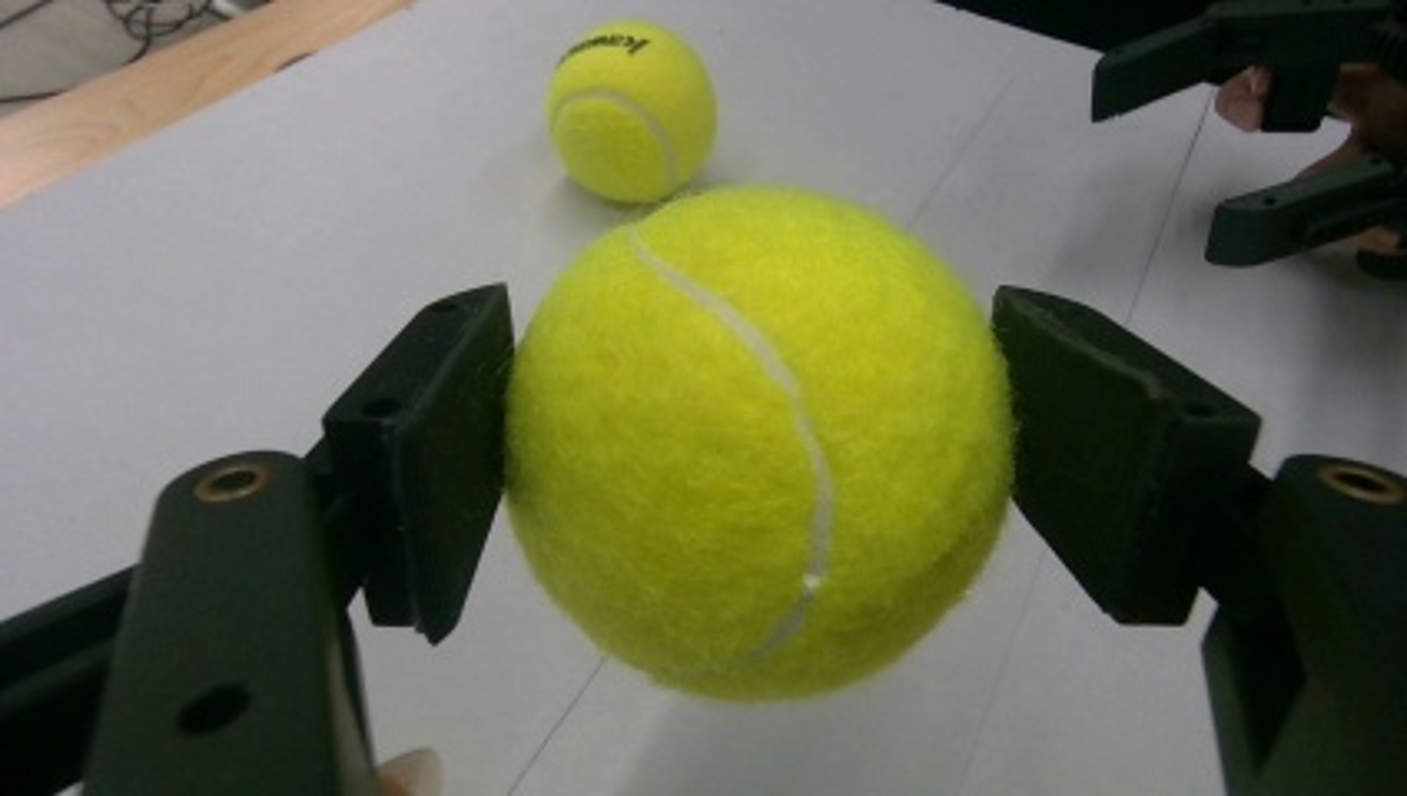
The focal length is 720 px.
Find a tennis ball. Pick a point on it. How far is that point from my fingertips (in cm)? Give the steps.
Where the fingertips would meet: pixel (734, 367), depth ≈ 10.8 cm
Tennis ball: pixel (758, 406), depth ≈ 8.1 cm
Ahead = object depth − fingertip depth = 8.1 − 10.8 = -2.7 cm
Right of the fingertips ≈ 0.1 cm
Down from the fingertips ≈ 0.6 cm
Distance = √(ahead² + right² + down²) = √((-2.7)² + 0.1² + 0.6²) = 2.8 cm
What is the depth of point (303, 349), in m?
0.245
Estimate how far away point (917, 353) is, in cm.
8.6
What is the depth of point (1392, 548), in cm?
6.1
